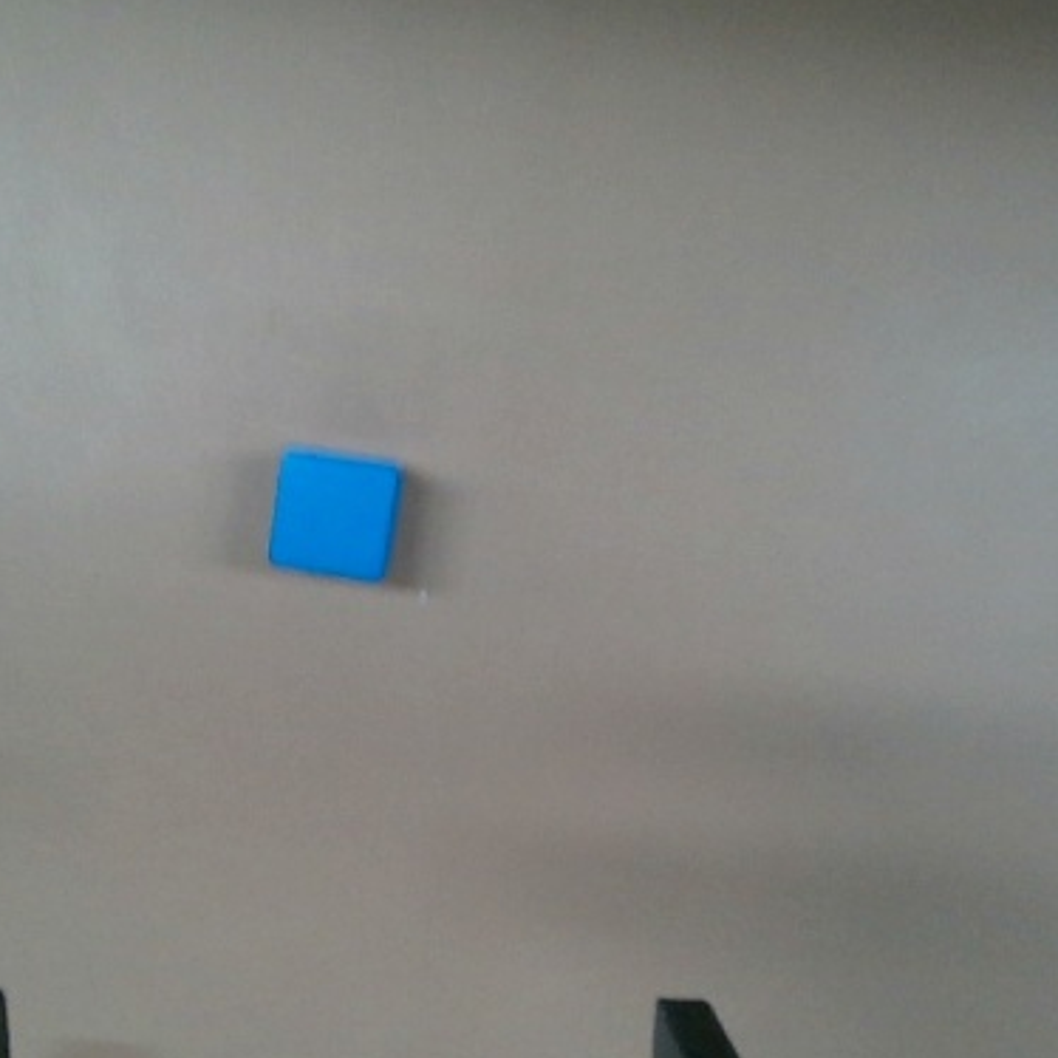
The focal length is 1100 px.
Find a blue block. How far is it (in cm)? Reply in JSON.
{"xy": [335, 496], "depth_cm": 47.1}
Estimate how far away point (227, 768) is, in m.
0.525
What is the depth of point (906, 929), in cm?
52.2
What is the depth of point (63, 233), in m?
0.492
